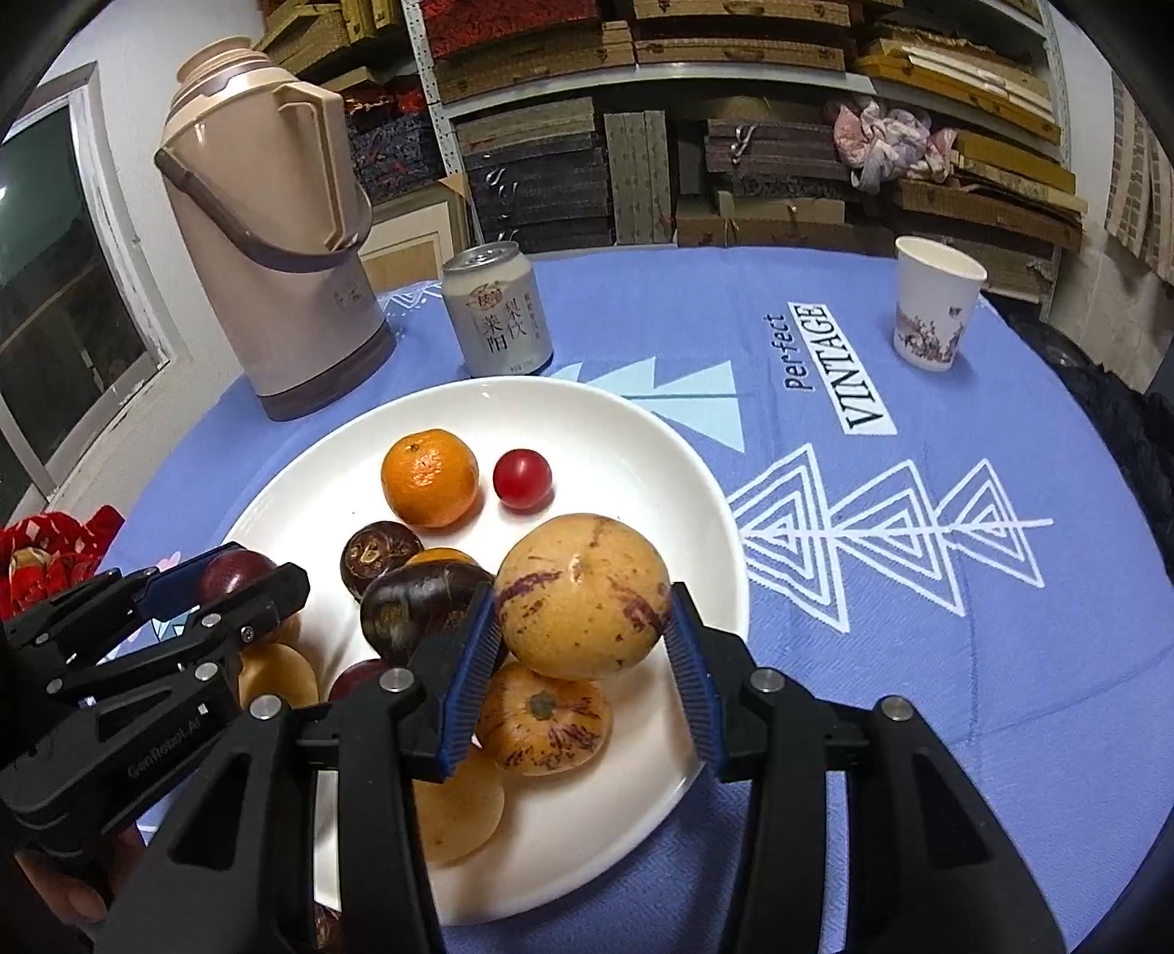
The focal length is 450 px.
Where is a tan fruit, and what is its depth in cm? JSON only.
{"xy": [540, 726], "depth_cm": 11.0}
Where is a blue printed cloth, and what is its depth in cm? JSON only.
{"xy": [963, 558], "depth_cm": 15.0}
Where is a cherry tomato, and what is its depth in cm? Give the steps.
Pixel: (523, 481)
Endpoints: (522, 449), (522, 511)
Size in the image = 511 - 449 = 62 px
True size ≈ 2.8 cm
Distance from the camera = focal length · true size / size in the image = 450 · 2.8 / 62 = 20.3 cm
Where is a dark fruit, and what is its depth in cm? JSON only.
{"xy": [385, 544], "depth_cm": 17.8}
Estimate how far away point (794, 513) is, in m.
0.191
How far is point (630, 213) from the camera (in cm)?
107.4
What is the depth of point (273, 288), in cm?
27.3
